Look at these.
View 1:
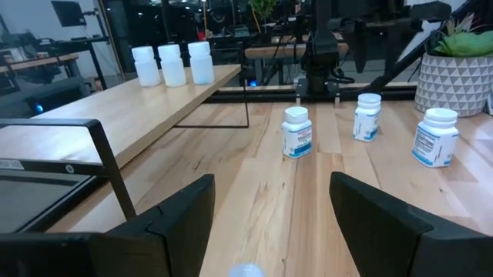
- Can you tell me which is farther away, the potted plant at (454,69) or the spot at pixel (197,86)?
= potted plant at (454,69)
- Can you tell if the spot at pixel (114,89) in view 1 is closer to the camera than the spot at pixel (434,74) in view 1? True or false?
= True
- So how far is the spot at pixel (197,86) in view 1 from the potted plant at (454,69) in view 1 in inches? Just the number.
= 20.2
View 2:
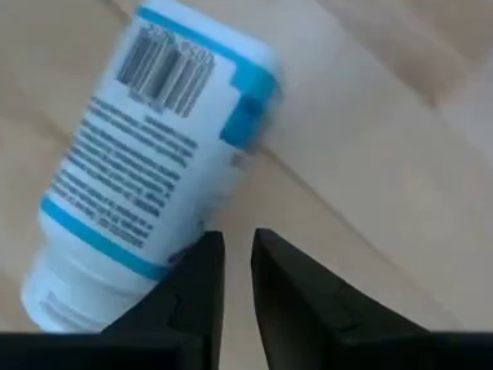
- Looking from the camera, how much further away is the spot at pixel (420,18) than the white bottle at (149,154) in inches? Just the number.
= 1.8
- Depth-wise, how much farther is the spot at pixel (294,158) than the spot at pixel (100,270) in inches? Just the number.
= 1.8
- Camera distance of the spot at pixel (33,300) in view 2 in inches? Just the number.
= 4.0
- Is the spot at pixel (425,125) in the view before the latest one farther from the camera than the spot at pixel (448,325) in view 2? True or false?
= True
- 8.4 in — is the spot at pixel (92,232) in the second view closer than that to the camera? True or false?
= True
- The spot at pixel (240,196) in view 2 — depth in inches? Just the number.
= 5.5
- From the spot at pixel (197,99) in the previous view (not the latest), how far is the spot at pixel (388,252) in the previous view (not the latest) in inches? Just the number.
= 11.8
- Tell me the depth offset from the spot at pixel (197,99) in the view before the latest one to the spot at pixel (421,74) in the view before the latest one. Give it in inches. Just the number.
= 9.4
